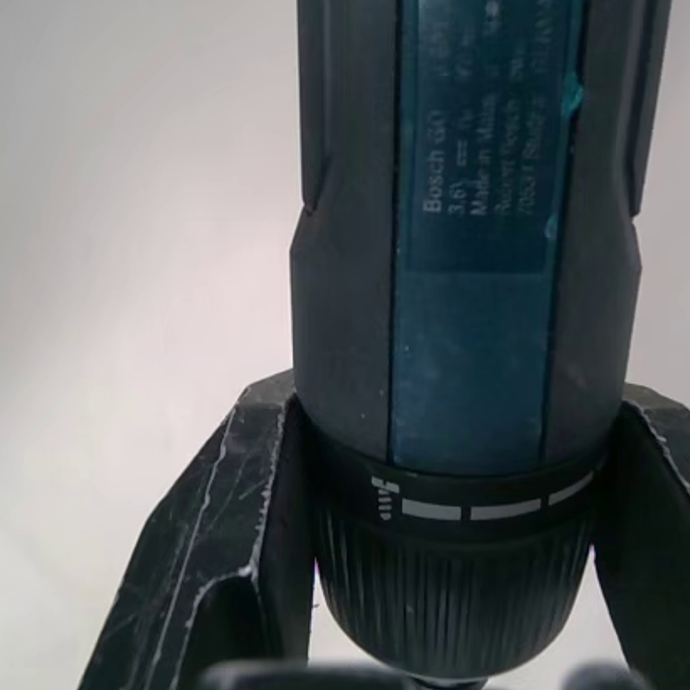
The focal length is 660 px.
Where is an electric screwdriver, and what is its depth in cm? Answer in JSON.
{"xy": [480, 49], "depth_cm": 5.7}
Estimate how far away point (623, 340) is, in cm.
7.0
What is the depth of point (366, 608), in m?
0.079
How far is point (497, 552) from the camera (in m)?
0.071
